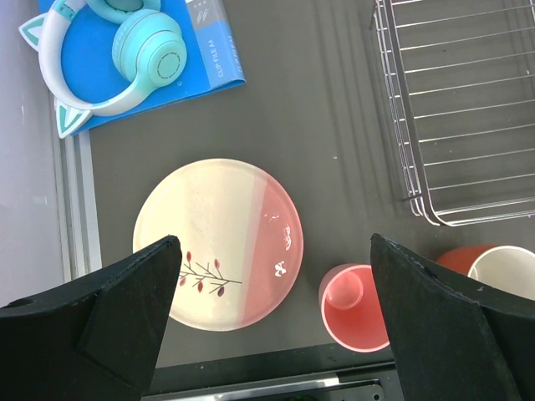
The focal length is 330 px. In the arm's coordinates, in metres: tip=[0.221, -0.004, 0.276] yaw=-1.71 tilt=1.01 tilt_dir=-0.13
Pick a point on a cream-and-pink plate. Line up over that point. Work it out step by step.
Cream-and-pink plate: at (232, 217)
Spot straight below the gripper: (281, 246)
Error right in the picture ≈ -0.060 m
Error up in the picture ≈ 0.035 m
Picture right, in the arm's axes = (cos(yaw), sin(yaw)) = (cos(-1.71), sin(-1.71)) = (-0.139, -0.990)
Picture up, in the arm's axes = (-sin(yaw), cos(yaw)) = (0.990, -0.139)
Move = error right · picture right + error up · picture up = -0.060 · (-0.139, -0.990) + 0.035 · (0.990, -0.139) = (0.043, 0.055) m
Goal = tip + move = (0.221, -0.004) + (0.043, 0.055) = (0.264, 0.051) m
Length of the move = √(0.043² + 0.055²) = 0.070 m
Lined up already (within 0.02 m)? 0.070 ≥ 0.02, so no
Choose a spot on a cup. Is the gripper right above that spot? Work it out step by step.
Cup: at (352, 315)
Spot straight below the gripper: (281, 246)
Error right in the picture ≈ 0.080 m
Error up in the picture ≈ -0.079 m
Picture right, in the arm's axes = (cos(yaw), sin(yaw)) = (cos(-1.71), sin(-1.71)) = (-0.139, -0.990)
Picture up, in the arm's axes = (-sin(yaw), cos(yaw)) = (0.990, -0.139)
Move = error right · picture right + error up · picture up = 0.080 · (-0.139, -0.990) + (-0.079) · (0.990, -0.139) = (-0.089, -0.068) m
Goal = tip + move = (0.221, -0.004) + (-0.089, -0.068) = (0.132, -0.072) m
Length of the move = √((-0.089)² + (-0.068)²) = 0.112 m
Lined up (within 0.02 m)? 0.112 ≥ 0.02, so no
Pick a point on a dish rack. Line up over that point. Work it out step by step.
Dish rack: at (457, 58)
Spot straight below the gripper: (281, 246)
Error right in the picture ≈ 0.233 m
Error up in the picture ≈ 0.242 m
Picture right, in the arm's axes = (cos(yaw), sin(yaw)) = (cos(-1.71), sin(-1.71)) = (-0.139, -0.990)
Picture up, in the arm's axes = (-sin(yaw), cos(yaw)) = (0.990, -0.139)
Move = error right · picture right + error up · picture up = 0.233 · (-0.139, -0.990) + 0.242 · (0.990, -0.139) = (0.207, -0.264) m
Goal = tip + move = (0.221, -0.004) + (0.207, -0.264) = (0.428, -0.268) m
Length of the move = √(0.207² + (-0.264)²) = 0.335 m
Lined up already (within 0.02 m)? 0.335 ≥ 0.02, so no
